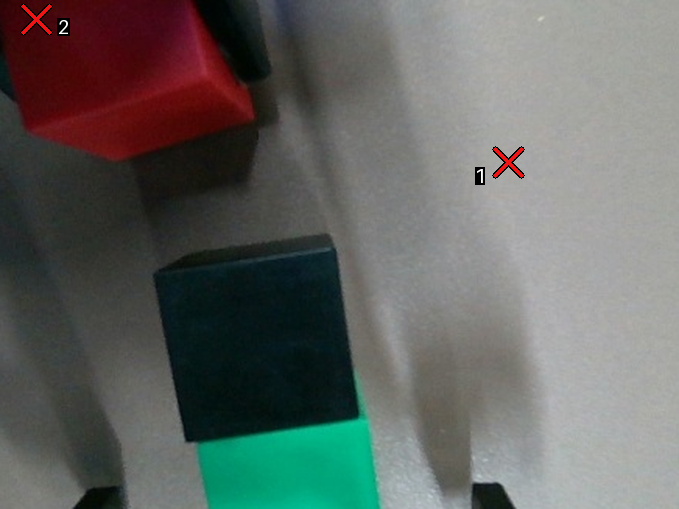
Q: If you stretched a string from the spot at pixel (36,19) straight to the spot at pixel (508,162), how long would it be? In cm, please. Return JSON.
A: {"answer_cm": 10.4}
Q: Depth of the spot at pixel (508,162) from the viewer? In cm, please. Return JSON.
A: {"answer_cm": 14.6}
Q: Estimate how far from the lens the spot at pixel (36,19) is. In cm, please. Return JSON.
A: {"answer_cm": 10.9}
